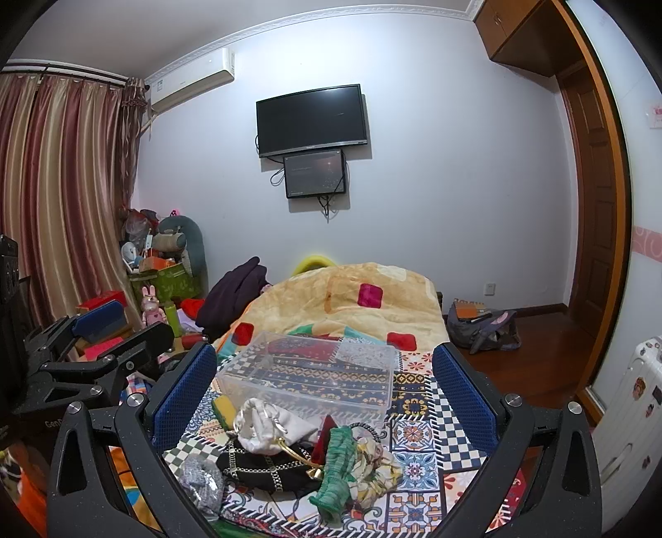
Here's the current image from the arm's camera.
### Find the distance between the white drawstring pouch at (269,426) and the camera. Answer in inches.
10.2

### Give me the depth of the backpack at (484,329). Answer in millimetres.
1253

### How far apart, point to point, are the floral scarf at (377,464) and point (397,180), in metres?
1.586

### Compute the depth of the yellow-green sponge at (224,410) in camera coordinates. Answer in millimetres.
321

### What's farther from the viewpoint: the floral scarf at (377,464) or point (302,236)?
point (302,236)

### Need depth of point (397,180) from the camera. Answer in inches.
60.1

